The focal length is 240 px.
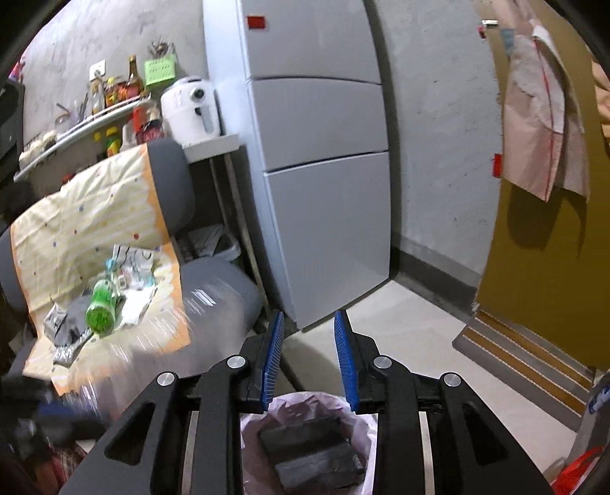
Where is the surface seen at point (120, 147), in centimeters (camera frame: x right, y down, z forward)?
(-77.3, -46.6, 65.7)

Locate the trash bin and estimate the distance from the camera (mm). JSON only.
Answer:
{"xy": [366, 419], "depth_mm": 325}

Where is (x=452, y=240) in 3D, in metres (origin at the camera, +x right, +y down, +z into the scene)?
(0.570, -0.076, 0.793)

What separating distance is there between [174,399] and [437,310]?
40.34 inches

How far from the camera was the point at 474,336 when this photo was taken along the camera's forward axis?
2.265 feet

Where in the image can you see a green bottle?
[100, 308]

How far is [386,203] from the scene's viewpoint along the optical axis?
882mm

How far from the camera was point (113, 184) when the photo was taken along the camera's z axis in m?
0.432

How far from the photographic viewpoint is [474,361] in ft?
2.008

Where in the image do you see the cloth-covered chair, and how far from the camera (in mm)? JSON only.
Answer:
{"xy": [213, 289], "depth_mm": 404}

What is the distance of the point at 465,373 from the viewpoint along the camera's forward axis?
59.0 centimetres

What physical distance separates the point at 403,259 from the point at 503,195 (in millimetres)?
600

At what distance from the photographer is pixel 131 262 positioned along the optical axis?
1.603ft

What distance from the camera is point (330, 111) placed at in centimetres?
60.5

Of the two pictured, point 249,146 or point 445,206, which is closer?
point 249,146

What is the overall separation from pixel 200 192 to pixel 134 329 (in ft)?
2.711

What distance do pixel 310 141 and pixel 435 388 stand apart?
67.2cm

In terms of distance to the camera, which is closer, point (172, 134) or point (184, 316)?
point (184, 316)

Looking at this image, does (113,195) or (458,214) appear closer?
(113,195)

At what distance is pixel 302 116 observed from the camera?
1.867 ft
